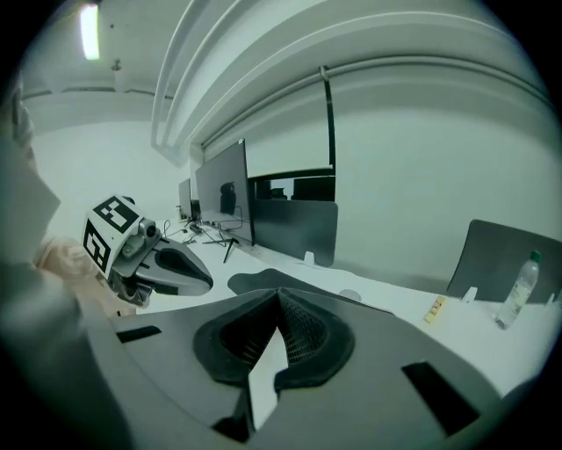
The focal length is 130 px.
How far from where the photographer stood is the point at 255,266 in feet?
1.715

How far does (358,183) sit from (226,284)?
723 millimetres

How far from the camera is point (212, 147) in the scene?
1452 millimetres

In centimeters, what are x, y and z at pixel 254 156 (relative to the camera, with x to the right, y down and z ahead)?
(-20.5, -54.8, 101.3)

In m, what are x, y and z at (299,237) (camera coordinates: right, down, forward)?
(0.079, 0.060, 0.526)

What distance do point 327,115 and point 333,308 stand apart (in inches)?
34.31

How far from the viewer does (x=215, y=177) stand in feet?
1.838

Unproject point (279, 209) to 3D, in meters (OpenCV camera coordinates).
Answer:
(0.002, -0.056, 0.558)

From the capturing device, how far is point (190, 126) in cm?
130.3

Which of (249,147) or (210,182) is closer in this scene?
(210,182)

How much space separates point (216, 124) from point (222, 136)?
6.22 inches

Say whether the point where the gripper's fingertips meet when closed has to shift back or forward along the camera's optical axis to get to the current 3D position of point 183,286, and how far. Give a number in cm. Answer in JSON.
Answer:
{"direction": "forward", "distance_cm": 3.7}

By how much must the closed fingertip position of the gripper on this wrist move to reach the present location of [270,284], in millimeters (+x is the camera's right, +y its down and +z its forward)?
(-23, 149, 305)

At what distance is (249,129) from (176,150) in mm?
1749

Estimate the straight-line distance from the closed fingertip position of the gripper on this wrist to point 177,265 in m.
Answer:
0.175

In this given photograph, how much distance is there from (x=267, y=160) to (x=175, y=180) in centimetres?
194.3

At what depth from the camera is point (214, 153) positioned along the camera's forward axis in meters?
1.439

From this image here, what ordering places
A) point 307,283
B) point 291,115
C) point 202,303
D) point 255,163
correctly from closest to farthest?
1. point 202,303
2. point 307,283
3. point 291,115
4. point 255,163

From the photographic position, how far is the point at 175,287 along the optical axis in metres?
0.138

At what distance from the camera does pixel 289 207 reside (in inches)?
20.55

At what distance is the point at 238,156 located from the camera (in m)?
0.411

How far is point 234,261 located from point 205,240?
1.254ft

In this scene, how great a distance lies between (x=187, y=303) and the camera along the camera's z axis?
311 millimetres

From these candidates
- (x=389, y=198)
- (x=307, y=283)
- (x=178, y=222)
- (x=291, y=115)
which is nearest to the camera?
(x=307, y=283)

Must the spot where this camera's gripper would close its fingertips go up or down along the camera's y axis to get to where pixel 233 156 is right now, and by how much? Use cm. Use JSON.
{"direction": "up", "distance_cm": 28.8}

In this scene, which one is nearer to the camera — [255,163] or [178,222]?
[255,163]

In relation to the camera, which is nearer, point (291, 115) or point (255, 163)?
point (291, 115)
